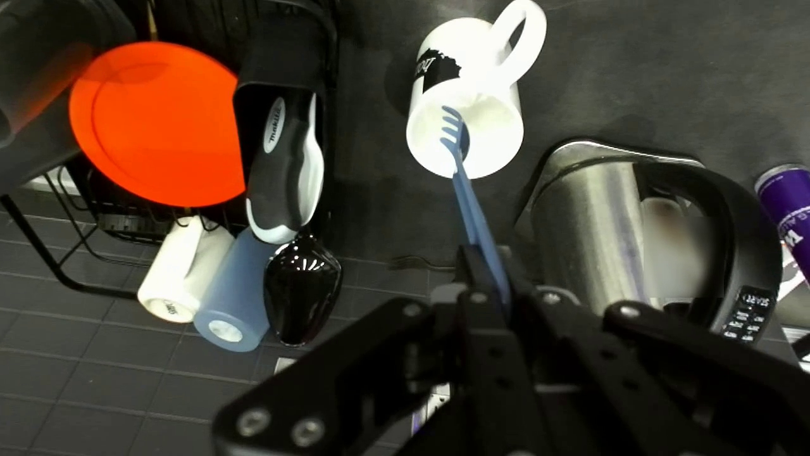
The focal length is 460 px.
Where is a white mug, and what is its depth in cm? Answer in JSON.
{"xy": [471, 67], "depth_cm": 33.5}
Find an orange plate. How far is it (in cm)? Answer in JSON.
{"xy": [153, 122], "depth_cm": 40.8}
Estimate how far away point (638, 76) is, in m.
0.408
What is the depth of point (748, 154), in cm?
46.0
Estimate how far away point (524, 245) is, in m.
0.592
